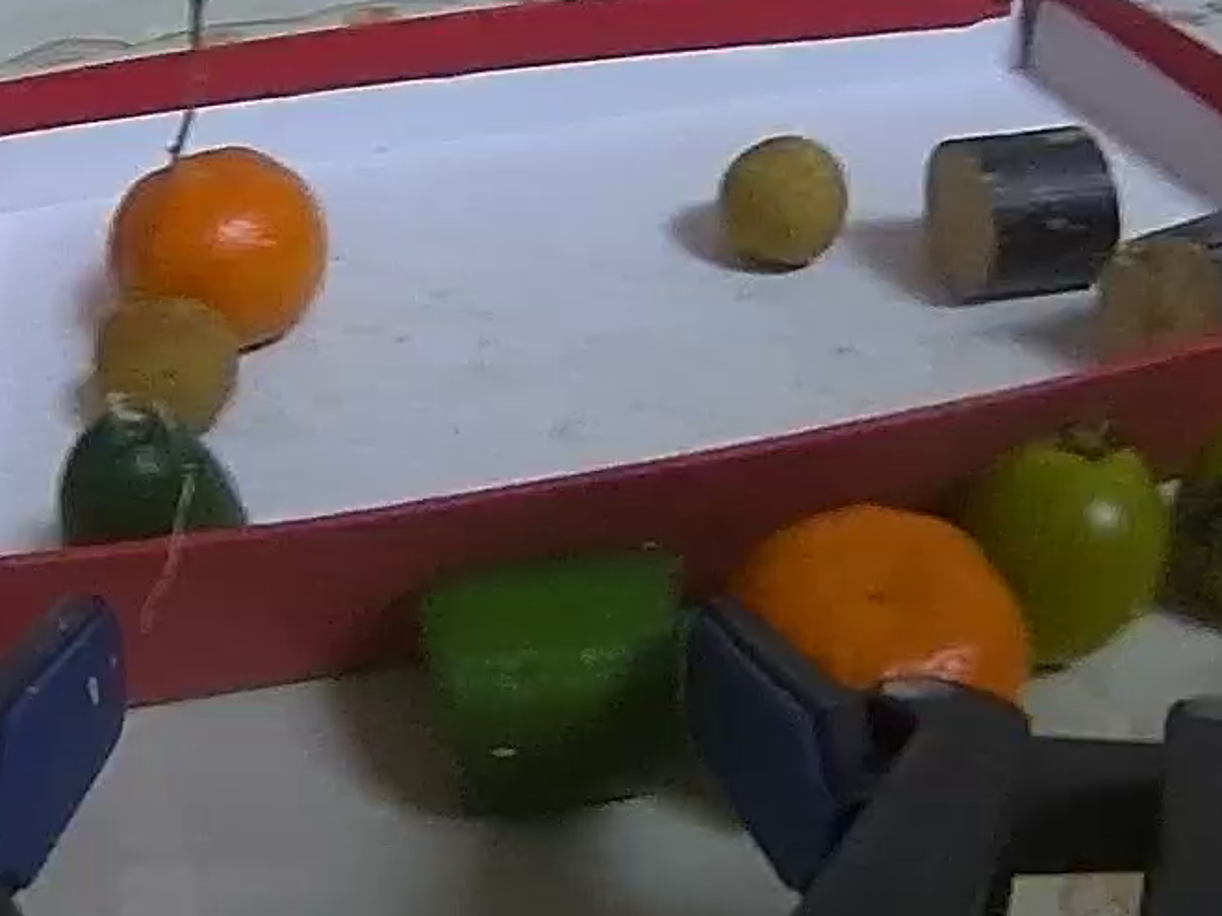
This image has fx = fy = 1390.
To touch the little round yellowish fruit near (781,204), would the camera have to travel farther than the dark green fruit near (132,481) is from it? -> yes
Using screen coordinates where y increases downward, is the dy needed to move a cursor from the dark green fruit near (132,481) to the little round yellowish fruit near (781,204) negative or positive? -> negative
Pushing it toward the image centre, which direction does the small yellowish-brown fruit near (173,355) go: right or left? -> right
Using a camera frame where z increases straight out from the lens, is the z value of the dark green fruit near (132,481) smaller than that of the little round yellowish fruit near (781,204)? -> yes
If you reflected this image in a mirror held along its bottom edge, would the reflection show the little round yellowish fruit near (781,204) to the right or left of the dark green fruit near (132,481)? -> right
